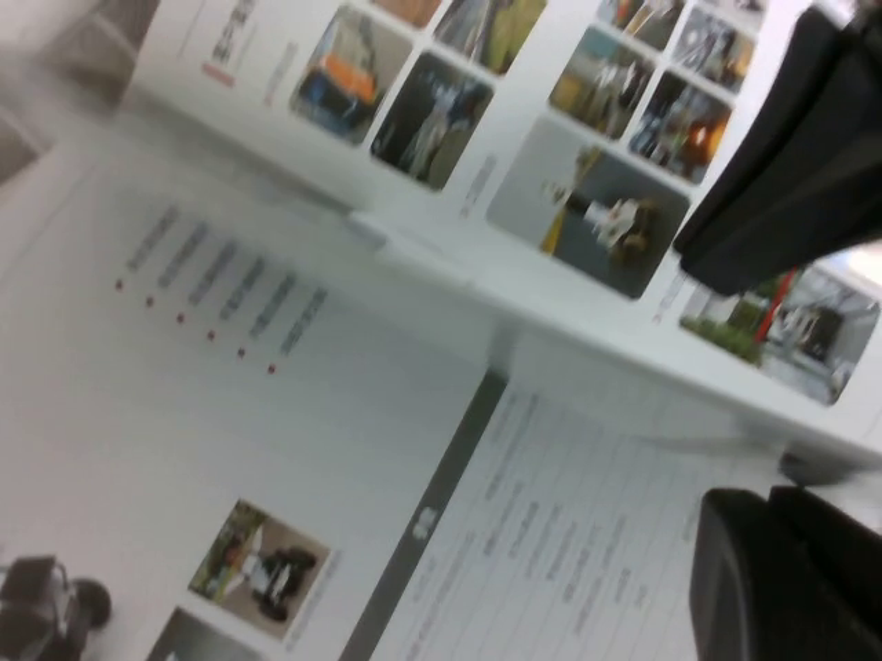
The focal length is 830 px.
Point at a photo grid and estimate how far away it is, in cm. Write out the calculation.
Location: (608, 171)
Opposite edges: (559, 78), (712, 159)
Apparent span = sqrt((712 - 559)^2 + (159 - 78)^2) = 173 px
True span: about 6.1 cm
Depth = focal length * true span / apparent span = 830 * 6.1 / 173 = 29.3 cm
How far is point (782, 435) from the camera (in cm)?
26.8
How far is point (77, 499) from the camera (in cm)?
23.9
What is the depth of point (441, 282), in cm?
27.8
